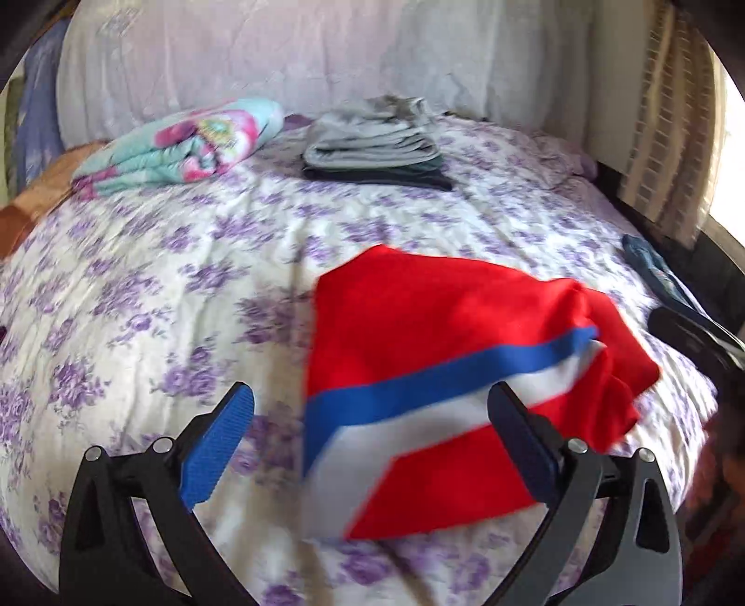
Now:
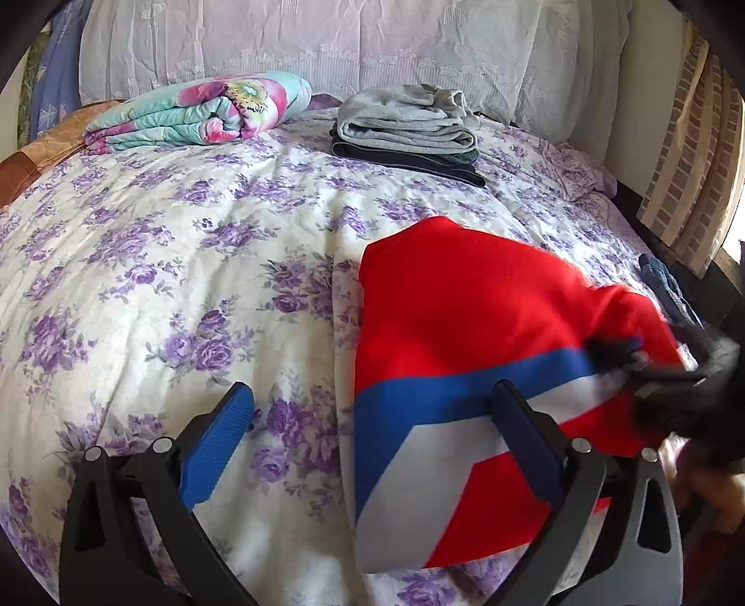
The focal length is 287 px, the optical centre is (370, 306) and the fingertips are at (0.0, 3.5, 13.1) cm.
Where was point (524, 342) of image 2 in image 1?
[457, 346]
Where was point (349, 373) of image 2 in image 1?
[303, 389]
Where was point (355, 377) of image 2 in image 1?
[307, 392]
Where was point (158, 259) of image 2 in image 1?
[151, 308]
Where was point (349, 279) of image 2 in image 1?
[308, 308]
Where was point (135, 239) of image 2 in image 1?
[131, 291]
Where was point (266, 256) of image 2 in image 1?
[239, 295]
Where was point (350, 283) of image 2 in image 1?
[309, 312]
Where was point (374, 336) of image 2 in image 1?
[319, 356]
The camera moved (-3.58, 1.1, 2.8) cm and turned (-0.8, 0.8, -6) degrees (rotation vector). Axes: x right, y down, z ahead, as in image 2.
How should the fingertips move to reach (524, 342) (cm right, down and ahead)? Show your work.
Match in image 1: (457, 346)
Lens distortion: too large to triangulate
Depth ~ 11.5 cm
Right of the camera ~ 7.0 cm
Down from the camera ~ 1.7 cm
From the fingertips = (right, down, depth) - fingertips = (7.0, 1.7, 11.5) - (0.0, 3.5, 13.1) = (7.0, -1.8, -1.6) cm
Would the fingertips close on that exact spot? no
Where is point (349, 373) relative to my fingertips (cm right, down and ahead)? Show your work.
Match in image 1: (303, 389)
Lens distortion: too large to triangulate
Depth ~ 12.3 cm
Right of the camera = (x - centre x) * depth / focal length = (349 - 370) * 12.3 / 287 = -0.9 cm
Down from the camera = (y - centre y) * depth / focal length = (373 - 306) * 12.3 / 287 = 2.9 cm
From the fingertips = (right, down, depth) - fingertips = (-0.9, 2.9, 12.3) - (0.0, 3.5, 13.1) = (-0.9, -0.6, -0.8) cm
Would the fingertips close on that exact spot? yes
